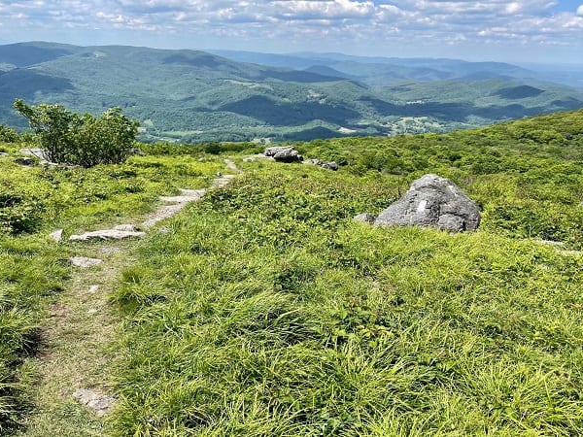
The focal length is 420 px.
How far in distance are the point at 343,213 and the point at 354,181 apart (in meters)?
11.1

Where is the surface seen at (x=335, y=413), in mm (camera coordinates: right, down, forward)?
(630, 2802, 6114)

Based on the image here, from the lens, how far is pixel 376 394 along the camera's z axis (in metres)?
6.28

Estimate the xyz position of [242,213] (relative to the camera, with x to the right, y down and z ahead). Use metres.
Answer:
(-1.81, -0.20, 15.42)

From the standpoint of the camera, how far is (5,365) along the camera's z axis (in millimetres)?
6650

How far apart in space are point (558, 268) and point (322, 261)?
639 cm

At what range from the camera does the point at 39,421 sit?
588 centimetres

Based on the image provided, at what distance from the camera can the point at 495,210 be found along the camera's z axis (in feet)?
58.7

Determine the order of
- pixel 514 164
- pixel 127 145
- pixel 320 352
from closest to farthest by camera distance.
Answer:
1. pixel 320 352
2. pixel 127 145
3. pixel 514 164

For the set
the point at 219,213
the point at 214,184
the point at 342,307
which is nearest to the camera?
the point at 342,307

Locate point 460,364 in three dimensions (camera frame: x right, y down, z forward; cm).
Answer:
(279, 242, 714)

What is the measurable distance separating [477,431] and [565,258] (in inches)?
332

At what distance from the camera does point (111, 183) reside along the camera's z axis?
2032 centimetres

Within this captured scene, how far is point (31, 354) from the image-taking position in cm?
723

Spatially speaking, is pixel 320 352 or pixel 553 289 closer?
pixel 320 352

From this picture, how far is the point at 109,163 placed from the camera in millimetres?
28021

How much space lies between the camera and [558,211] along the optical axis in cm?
1809

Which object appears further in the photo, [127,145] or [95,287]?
[127,145]

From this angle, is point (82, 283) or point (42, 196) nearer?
point (82, 283)

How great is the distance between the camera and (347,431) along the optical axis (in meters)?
5.74

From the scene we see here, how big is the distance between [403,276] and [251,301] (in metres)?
4.13

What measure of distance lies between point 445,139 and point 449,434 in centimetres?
5725

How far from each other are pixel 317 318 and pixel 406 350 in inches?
68.9
